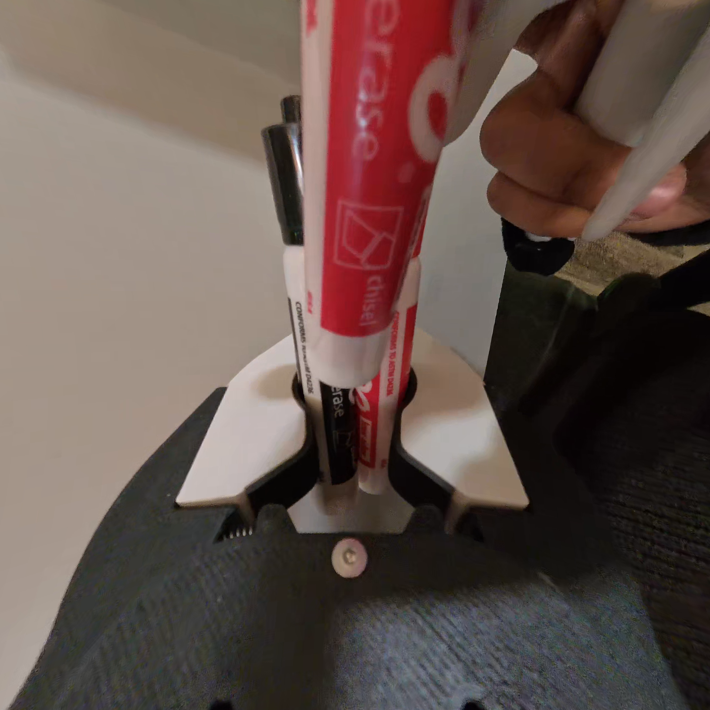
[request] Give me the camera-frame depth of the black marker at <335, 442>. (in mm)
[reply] 95
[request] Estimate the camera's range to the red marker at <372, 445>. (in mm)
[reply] 97
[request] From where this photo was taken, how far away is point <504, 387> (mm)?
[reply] 223
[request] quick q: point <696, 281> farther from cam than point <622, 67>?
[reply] Yes.
